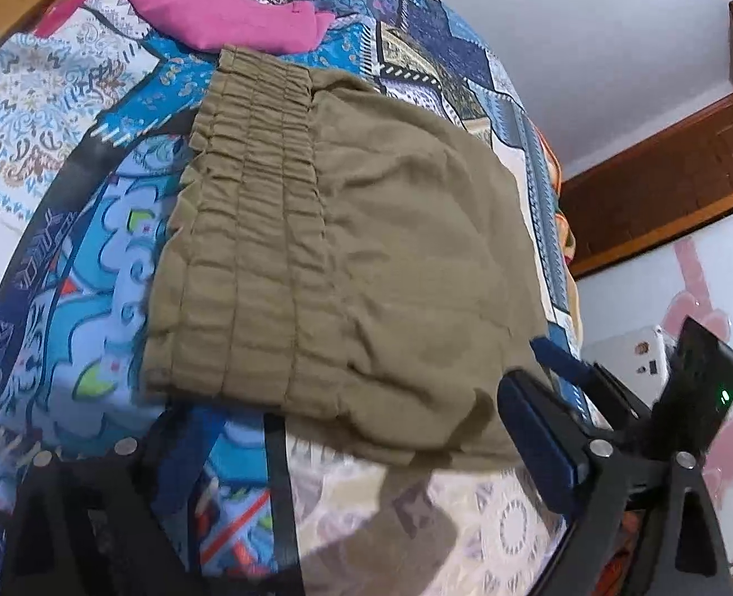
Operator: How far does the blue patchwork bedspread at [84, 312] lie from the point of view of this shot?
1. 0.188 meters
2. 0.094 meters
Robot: 2.
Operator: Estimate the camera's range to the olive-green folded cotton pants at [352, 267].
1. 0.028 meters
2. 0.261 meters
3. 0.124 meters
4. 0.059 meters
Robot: 3.
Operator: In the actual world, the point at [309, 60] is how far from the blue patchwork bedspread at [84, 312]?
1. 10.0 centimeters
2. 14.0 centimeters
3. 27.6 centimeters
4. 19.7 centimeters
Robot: 3.
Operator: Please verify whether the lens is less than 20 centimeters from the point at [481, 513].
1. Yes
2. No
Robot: 1.
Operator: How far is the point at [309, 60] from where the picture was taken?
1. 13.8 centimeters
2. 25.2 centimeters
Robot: 2.
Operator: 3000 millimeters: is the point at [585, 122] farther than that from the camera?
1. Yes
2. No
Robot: 2.
